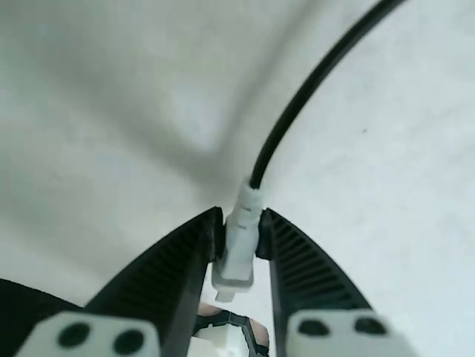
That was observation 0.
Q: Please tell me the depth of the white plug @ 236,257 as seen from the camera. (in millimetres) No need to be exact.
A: 123 millimeters
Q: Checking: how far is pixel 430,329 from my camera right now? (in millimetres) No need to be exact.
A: 189 millimeters
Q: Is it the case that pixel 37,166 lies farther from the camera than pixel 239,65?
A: yes
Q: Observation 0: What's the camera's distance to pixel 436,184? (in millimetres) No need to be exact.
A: 113 millimeters
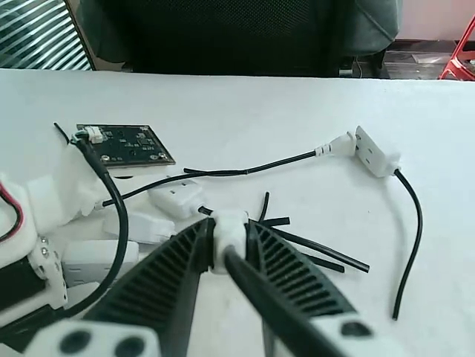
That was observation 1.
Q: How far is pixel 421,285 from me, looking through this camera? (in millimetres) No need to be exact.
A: 235 millimeters
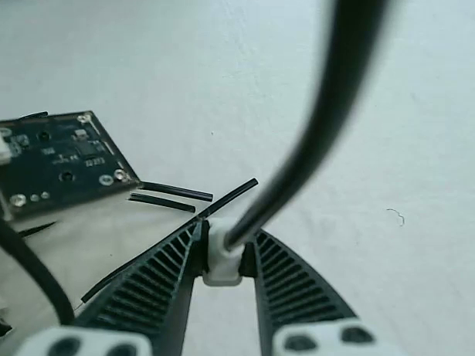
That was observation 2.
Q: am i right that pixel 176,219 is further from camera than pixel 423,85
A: no
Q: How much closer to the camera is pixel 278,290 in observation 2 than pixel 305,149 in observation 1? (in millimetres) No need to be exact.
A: 251 millimeters
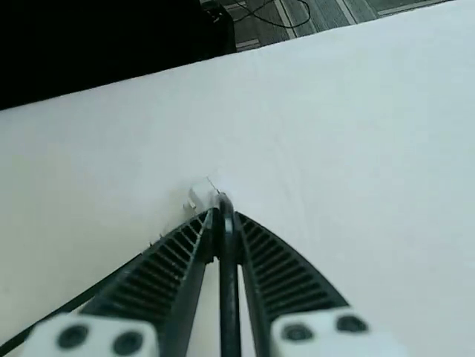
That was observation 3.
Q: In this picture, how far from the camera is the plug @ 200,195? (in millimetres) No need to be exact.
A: 228 millimeters
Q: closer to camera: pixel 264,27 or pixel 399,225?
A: pixel 399,225
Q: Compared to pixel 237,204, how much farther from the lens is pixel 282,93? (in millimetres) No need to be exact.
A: 45 millimeters
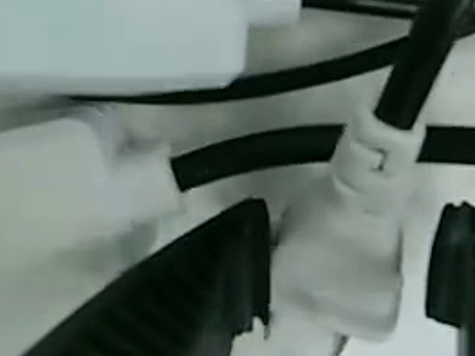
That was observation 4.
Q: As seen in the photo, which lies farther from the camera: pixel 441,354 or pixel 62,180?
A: pixel 441,354
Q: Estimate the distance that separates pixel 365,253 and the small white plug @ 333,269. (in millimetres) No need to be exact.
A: 6 millimeters
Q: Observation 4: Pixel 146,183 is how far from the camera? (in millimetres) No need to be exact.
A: 119 millimeters
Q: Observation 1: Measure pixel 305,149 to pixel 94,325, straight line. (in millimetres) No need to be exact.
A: 296 millimeters
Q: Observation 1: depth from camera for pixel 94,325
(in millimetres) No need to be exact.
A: 74 millimeters
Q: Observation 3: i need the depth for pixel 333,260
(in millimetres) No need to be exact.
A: 202 millimeters
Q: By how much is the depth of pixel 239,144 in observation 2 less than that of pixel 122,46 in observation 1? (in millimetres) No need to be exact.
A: 448 millimeters
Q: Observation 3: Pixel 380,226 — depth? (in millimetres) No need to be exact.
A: 209 millimeters
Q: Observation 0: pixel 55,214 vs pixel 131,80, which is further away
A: pixel 55,214
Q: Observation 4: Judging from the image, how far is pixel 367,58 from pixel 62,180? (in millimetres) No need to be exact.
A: 47 millimeters
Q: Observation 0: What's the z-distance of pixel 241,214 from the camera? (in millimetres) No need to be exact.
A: 117 millimeters
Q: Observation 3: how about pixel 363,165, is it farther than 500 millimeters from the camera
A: no
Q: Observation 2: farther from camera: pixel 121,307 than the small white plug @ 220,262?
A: no
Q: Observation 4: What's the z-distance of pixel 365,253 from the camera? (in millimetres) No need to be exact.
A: 115 millimeters
